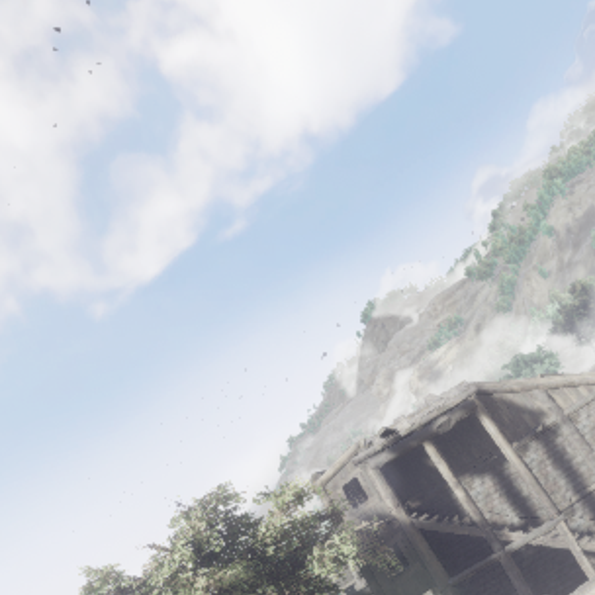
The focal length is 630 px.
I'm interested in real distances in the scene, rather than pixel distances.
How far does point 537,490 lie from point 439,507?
166 inches

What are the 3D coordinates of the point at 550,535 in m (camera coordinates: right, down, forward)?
(8.90, 8.41, 20.24)

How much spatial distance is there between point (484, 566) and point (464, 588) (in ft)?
8.56

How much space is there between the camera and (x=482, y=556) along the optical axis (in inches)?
888

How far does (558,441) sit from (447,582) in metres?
7.13

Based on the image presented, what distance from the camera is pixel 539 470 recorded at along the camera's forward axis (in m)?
23.0

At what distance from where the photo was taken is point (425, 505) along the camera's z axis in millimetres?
23617

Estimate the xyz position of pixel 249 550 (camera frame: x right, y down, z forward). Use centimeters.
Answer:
(-135, 739, 1722)

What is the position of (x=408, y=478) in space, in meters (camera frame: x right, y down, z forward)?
(4.48, 7.42, 24.03)

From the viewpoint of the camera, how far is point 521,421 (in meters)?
23.7

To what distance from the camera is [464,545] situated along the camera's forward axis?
22.8 metres

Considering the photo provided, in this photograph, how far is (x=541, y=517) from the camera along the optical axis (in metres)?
22.5

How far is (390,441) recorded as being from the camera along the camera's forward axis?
22301 millimetres

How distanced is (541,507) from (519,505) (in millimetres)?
815

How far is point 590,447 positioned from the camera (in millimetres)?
22704

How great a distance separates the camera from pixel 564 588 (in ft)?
71.0

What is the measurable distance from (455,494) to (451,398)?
4.31 metres
